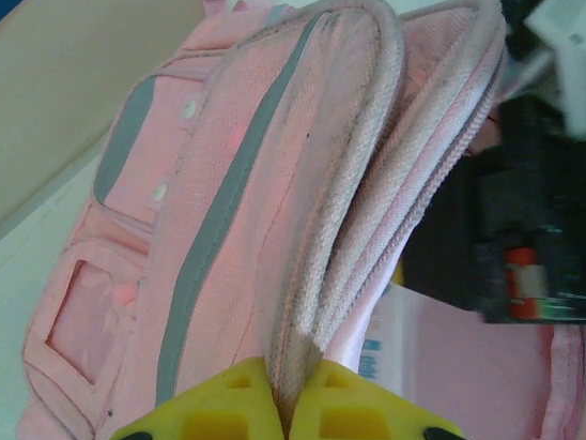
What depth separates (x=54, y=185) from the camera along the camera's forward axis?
0.445 m

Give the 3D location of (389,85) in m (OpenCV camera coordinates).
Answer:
(0.020, -0.027, 0.086)

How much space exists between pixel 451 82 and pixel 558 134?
67 mm

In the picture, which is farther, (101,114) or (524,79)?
(101,114)

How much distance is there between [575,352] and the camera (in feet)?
0.684

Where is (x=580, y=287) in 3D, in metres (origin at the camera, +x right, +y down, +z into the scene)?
(0.080, 0.019, 0.119)

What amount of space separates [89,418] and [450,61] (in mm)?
309

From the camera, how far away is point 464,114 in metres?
0.086

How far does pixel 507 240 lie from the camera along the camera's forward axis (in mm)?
127

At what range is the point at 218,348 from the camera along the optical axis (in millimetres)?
133

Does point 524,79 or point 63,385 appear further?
point 63,385

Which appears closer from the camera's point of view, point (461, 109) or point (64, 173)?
point (461, 109)

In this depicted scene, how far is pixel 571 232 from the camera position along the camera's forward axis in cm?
12.3

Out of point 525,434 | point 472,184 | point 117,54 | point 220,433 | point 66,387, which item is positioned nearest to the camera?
point 220,433

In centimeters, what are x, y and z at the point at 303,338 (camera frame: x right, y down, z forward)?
(0.2, 2.2, 7.9)

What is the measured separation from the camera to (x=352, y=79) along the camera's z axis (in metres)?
0.096

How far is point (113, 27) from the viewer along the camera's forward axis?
0.387m

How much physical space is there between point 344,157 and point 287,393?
46 mm

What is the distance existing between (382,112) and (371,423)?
0.189 feet

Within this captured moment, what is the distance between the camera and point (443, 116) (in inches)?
3.34

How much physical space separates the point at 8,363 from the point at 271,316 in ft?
1.371

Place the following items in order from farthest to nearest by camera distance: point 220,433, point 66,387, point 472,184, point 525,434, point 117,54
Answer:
1. point 117,54
2. point 66,387
3. point 525,434
4. point 472,184
5. point 220,433

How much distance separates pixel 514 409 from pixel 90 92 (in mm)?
441
